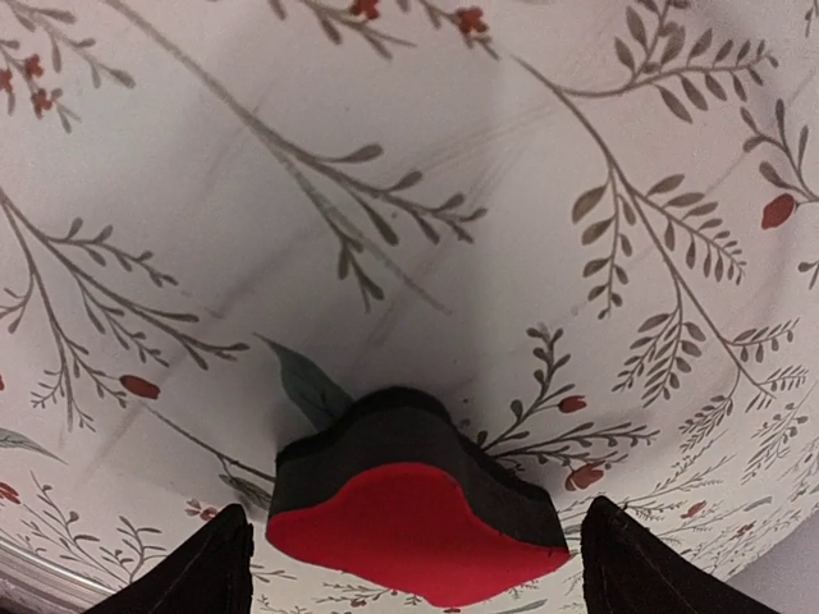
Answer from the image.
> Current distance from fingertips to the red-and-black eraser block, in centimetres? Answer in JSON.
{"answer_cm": 3.6}
